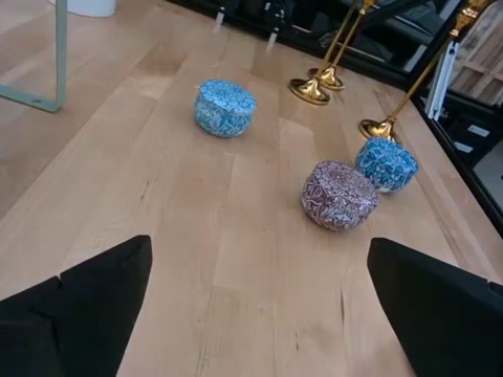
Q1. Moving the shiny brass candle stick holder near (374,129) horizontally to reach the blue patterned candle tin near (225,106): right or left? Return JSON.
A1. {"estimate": "left"}

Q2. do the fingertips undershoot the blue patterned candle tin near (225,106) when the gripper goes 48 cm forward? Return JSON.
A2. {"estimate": false}

